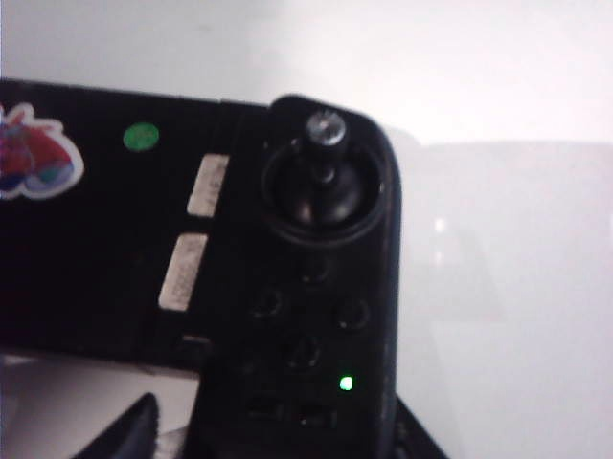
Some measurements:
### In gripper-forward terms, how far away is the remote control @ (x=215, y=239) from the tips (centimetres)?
2.1 cm

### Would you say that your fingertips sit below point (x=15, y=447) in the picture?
no

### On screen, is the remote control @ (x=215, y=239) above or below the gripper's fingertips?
above

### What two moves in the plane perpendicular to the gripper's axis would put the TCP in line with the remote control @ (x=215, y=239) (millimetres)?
left: 14 mm and up: 27 mm

